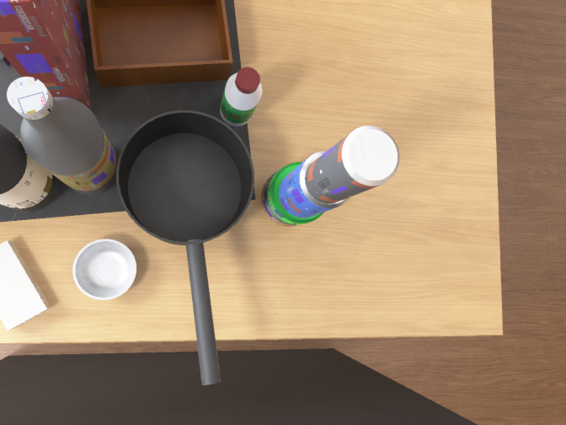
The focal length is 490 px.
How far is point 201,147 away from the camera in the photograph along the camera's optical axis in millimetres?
714

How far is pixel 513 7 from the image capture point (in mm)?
1966

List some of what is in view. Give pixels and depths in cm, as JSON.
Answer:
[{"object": "box", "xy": [9, 284], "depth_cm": 62.9}, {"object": "bottle", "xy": [241, 97], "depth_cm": 63.0}, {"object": "pot", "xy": [188, 198], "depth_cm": 70.3}]

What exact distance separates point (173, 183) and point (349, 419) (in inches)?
20.86

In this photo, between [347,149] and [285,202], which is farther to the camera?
[285,202]

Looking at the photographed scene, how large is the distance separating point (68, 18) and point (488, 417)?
181.0cm

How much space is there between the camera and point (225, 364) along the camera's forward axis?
1.365 meters

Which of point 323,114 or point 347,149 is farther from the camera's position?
point 323,114

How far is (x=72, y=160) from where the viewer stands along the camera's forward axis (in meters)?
0.492

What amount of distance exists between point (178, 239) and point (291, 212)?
17.1 cm

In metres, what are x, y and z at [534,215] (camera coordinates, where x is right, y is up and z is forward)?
(0.962, -0.011, 1.886)

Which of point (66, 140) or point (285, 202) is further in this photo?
point (285, 202)

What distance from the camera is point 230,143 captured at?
67.7 cm

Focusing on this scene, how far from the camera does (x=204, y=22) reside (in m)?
0.736

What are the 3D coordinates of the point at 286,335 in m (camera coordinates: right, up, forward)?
(0.005, -0.179, 0.718)

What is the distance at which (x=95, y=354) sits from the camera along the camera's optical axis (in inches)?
58.73

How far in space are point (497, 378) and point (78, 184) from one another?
169.3 centimetres

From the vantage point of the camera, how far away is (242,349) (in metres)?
1.603
